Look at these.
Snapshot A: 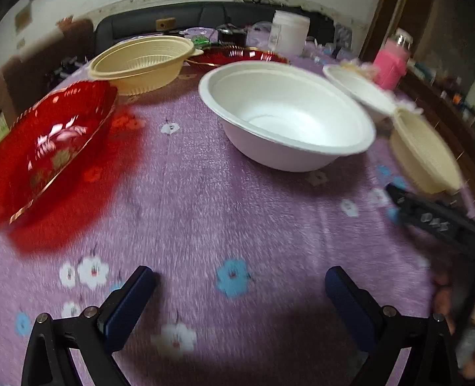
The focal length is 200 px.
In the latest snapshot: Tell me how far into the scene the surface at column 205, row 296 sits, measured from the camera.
4 inches.
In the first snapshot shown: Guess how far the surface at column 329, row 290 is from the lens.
4 inches.
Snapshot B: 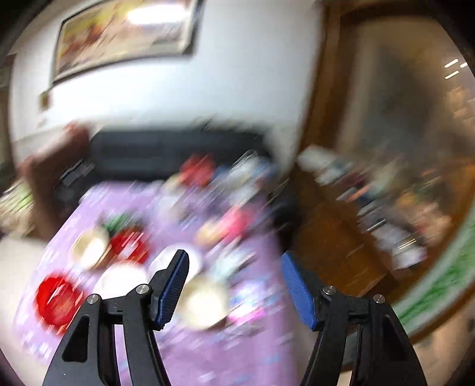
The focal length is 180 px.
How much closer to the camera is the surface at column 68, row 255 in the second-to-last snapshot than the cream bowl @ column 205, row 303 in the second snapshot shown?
14 inches.
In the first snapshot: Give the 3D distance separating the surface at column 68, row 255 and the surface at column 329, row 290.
7 inches.
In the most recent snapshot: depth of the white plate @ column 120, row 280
17 inches.
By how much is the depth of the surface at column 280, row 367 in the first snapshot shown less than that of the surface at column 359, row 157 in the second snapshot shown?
38 inches.
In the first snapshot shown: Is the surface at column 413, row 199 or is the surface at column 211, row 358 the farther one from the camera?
The surface at column 413, row 199.
